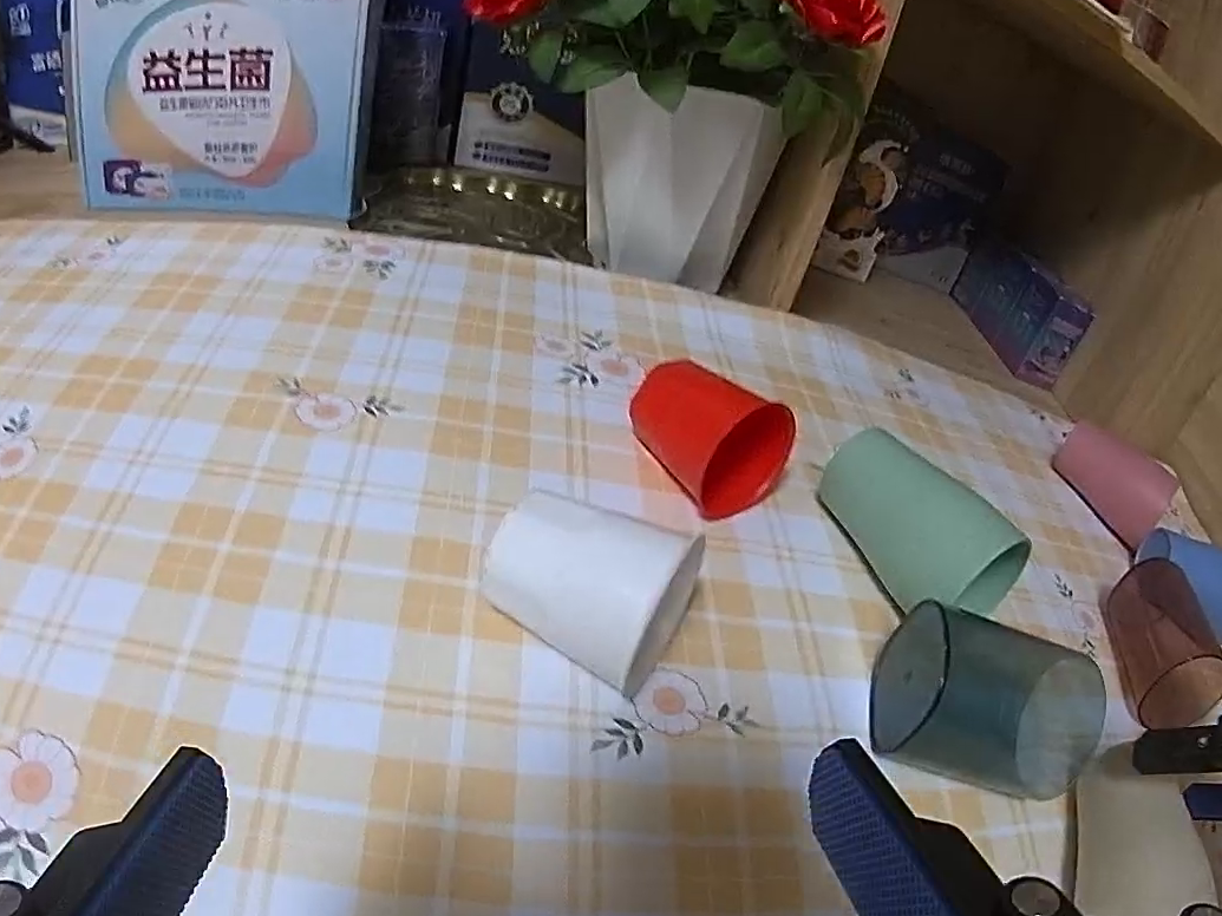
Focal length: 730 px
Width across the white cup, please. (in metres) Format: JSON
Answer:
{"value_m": 0.055}
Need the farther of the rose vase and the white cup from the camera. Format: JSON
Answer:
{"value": "rose vase"}
